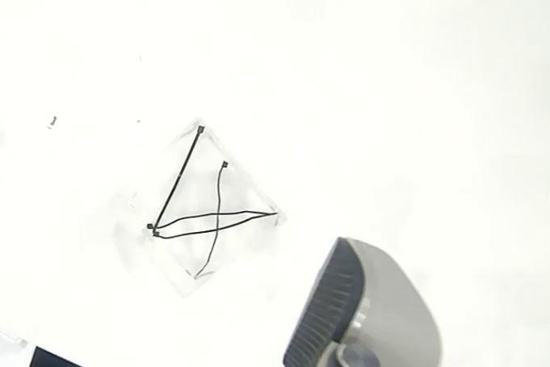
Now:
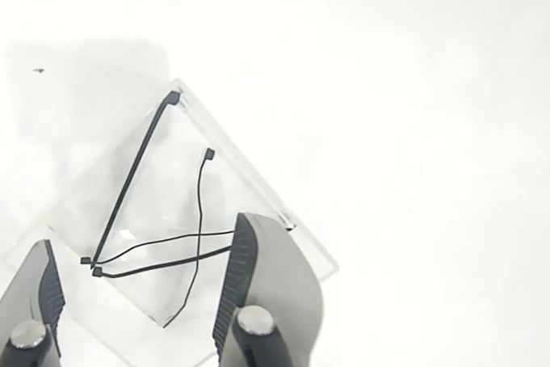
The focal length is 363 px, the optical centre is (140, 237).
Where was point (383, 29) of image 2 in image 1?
[320, 99]
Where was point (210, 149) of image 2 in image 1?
[225, 161]
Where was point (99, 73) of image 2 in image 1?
[167, 120]
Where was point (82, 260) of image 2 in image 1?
[148, 226]
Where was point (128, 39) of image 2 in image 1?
[182, 104]
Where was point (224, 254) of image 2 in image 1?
[234, 228]
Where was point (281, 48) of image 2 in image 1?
[264, 108]
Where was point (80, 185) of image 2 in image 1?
[151, 180]
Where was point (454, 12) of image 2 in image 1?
[361, 90]
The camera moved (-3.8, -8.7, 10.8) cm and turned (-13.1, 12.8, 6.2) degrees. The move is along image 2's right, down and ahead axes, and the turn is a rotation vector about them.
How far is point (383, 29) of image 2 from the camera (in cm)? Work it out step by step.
Same point in image 1: (320, 99)
Lens distortion: small
Corrected for the turn = (320, 99) rotated by (13.1, -12.8, -6.2) degrees = (222, -7)
Disparity in x = 222 - 383 = -161 px
Pixels from centre = 222 - 140 = 82 px
Depth = (focal length × move right - pixels from centre × move ahead) / disparity = (363 × (-3.8) - 82 × 10.8) / (-161) = (-1379.4 - 885.6) / (-161) = -2265 / (-161) = 14.1 cm
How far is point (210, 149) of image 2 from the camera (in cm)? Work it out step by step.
Same point in image 1: (225, 161)
Lens distortion: small
Corrected for the turn = (225, 161) rotated by (13.1, -12.8, -6.2) degrees = (132, 66)
Disparity in y = 66 - 149 = -83 px
Pixels from centre = 66 - 237 = -171 px
Depth = (focal length × move down - pixels from centre × move ahead) / disparity = (363 × (-8.7) - (-171) × 10.8) / (-83) = (-3158.1 - (-1846.8)) / (-83) = -1311.3 / (-83) = 15.8 cm
